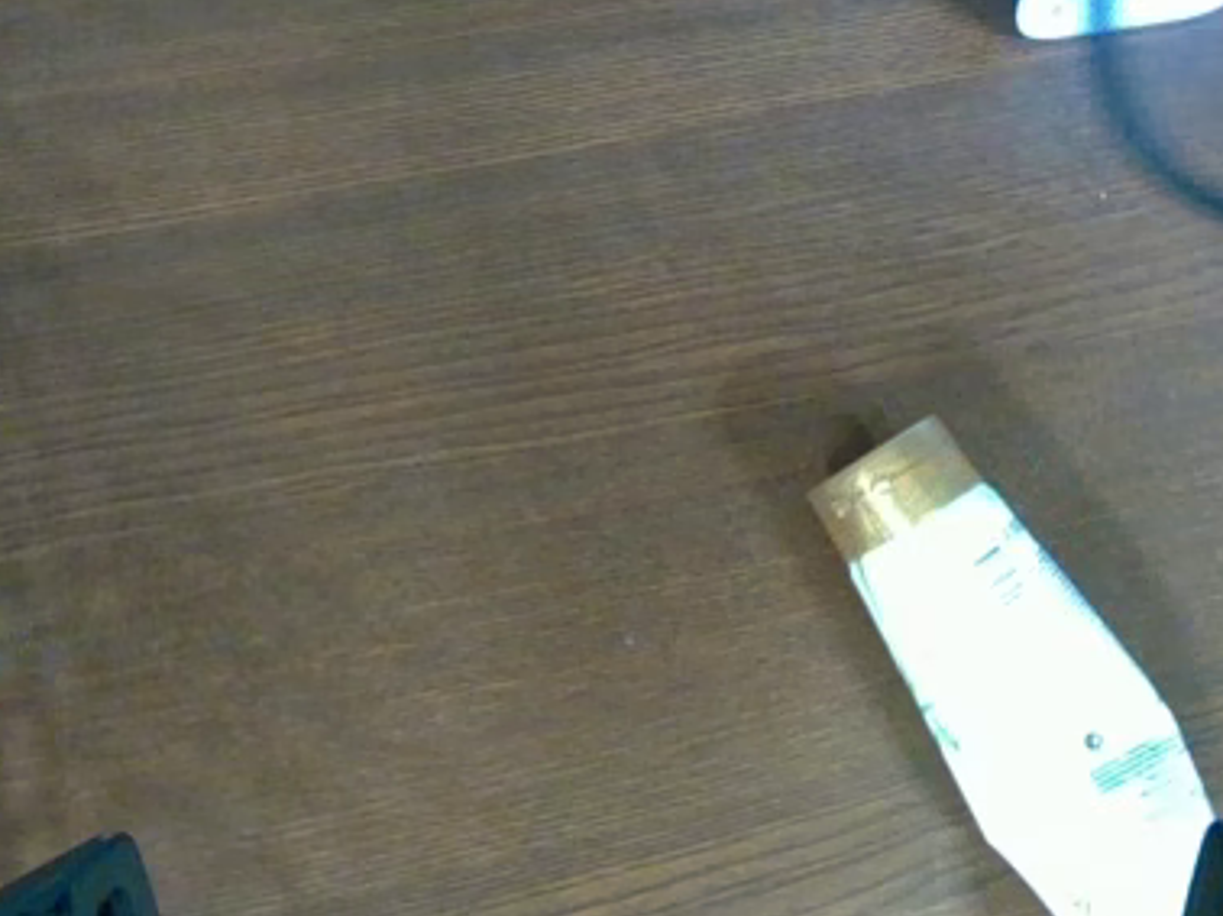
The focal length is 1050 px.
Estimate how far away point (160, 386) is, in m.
0.357
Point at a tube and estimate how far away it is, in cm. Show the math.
Location: (1046, 713)
Edge pixels: (976, 817), (1156, 697)
Apparent size = √((1156 − 976)² + (817 − 697)²) = 216 px
Actual size ≈ 6.5 cm
Depth = focal length × actual size / apparent size = 1050 × 6.5 / 216 = 31.6 cm
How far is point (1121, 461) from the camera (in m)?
0.361
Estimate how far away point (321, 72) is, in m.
0.379
